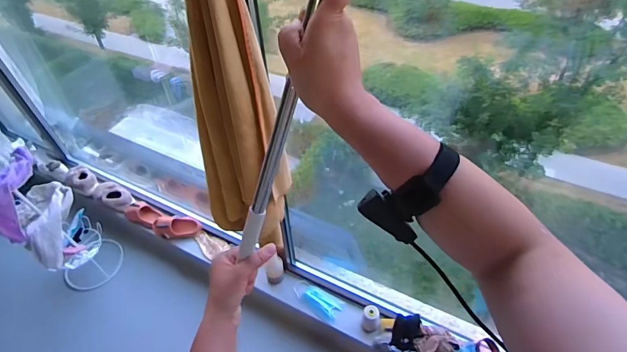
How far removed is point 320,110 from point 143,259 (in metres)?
2.002

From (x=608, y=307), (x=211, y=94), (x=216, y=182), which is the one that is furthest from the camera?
(x=216, y=182)

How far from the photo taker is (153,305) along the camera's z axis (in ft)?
7.139

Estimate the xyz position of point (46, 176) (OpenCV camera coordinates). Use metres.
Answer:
(-1.478, 0.004, 1.970)

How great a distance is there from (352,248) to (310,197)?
304 mm

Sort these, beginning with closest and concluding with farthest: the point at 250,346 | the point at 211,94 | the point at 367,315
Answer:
the point at 211,94 < the point at 367,315 < the point at 250,346

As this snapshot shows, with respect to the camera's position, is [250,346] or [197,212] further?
[197,212]

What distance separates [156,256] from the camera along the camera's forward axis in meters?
2.044

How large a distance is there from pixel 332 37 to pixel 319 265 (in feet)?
4.760

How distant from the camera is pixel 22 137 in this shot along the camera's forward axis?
217.6 cm

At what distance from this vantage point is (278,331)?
165.6 cm

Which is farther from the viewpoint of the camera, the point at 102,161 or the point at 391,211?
the point at 102,161

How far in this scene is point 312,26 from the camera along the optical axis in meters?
0.347

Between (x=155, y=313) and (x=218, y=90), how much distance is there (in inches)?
71.75

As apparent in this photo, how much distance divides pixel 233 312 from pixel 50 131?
1999mm

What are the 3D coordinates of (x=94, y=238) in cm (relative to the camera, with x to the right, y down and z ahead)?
(-109.0, 31.0, 177.5)

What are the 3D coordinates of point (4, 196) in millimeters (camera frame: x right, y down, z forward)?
(-1094, 74, 1254)

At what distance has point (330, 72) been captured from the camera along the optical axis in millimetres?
363

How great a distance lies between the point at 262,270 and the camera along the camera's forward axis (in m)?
1.603

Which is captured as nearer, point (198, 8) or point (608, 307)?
point (608, 307)

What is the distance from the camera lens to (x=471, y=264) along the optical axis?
1.258ft

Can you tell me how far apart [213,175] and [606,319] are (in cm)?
89.7

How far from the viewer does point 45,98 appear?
6.940 ft
